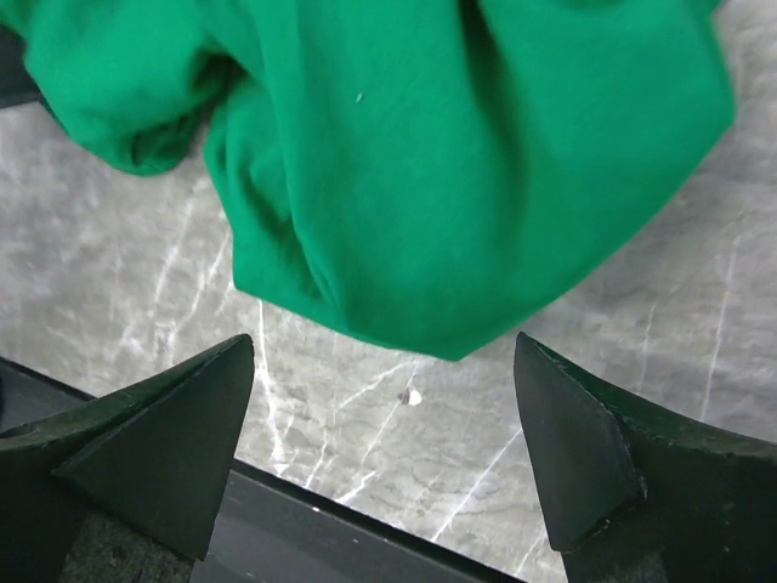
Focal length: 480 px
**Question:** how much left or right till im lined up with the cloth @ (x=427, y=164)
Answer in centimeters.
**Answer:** right: 1.3 centimeters

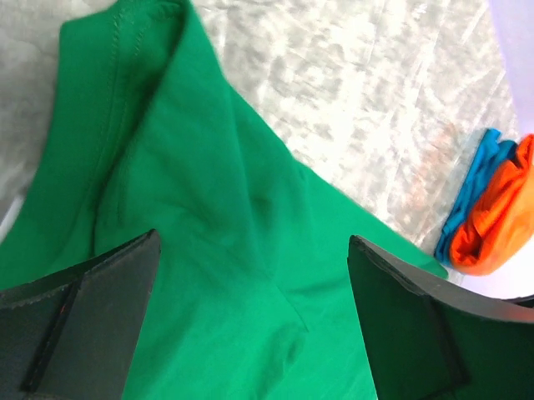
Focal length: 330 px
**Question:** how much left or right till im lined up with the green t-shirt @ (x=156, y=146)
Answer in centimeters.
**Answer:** left: 4.6 centimeters

